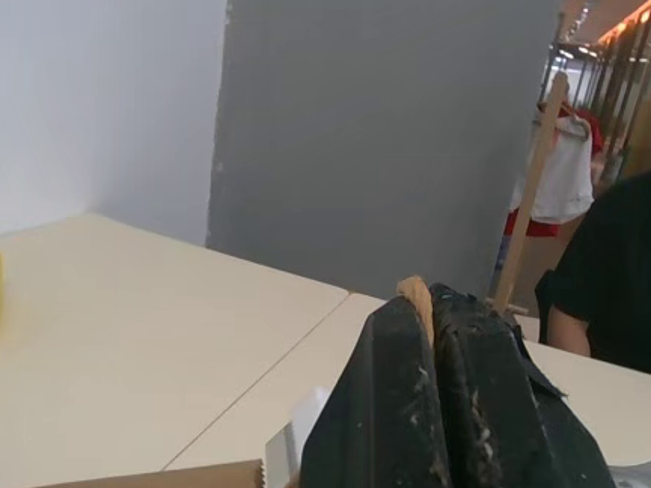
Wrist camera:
I'm trying to tell which is farther from the camera, pixel (467,470) or pixel (181,189).
=> pixel (181,189)
Which sits further from the lens, pixel (210,143) or pixel (410,363)?
=> pixel (210,143)
Depth estimate for pixel (452,396), please. [centimeters]
=> around 6.7cm
How far does the camera sit from pixel (165,169), in centimeters?
=> around 95.6cm
camera to pixel (196,148) distance pls
[centimeters]
=> around 101.9cm
Between pixel (196,148) and pixel (181,189), what's the distance, in centimeters?
=> around 7.3cm
